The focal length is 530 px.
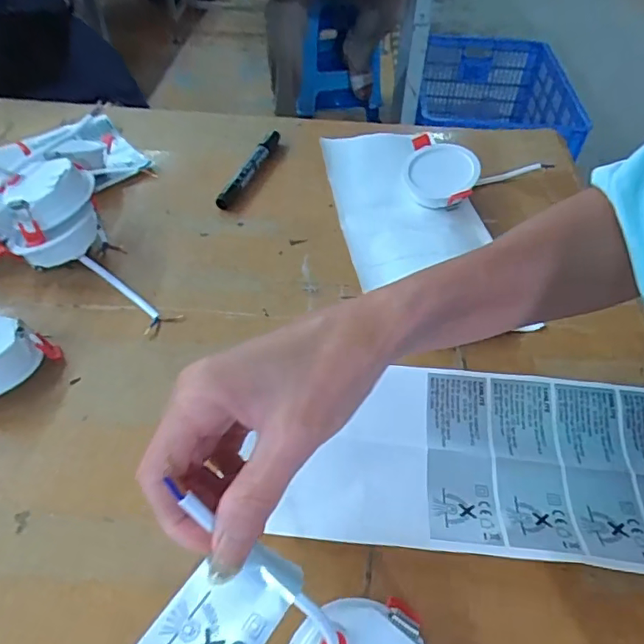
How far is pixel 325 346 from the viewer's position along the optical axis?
0.703 ft

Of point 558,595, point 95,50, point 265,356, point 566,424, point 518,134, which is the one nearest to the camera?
point 265,356

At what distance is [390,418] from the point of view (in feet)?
1.148

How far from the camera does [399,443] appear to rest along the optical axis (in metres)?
0.340

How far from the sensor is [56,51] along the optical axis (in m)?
1.068

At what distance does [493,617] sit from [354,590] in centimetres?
7.2

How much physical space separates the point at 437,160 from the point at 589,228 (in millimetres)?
248

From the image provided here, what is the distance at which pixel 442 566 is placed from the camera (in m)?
0.289

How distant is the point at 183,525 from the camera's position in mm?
207

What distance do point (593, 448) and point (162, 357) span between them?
29.8cm

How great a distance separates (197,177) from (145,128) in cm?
11.4

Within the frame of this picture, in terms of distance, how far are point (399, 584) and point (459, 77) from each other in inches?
85.98

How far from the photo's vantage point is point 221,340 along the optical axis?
39.5 centimetres

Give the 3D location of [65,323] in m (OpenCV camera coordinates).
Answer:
(-0.195, 0.001, 0.404)

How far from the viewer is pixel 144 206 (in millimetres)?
514

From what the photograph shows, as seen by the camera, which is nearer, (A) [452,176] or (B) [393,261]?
(B) [393,261]

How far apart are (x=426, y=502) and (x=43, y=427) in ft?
0.801

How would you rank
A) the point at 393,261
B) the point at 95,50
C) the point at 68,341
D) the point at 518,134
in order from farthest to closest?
the point at 95,50
the point at 518,134
the point at 393,261
the point at 68,341

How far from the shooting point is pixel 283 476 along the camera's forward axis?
204mm

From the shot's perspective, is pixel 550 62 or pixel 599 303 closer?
pixel 599 303

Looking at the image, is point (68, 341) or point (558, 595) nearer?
point (558, 595)

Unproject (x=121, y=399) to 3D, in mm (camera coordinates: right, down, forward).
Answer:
(-136, 52, 359)

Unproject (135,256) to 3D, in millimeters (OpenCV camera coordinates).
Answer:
(-161, -57, 461)
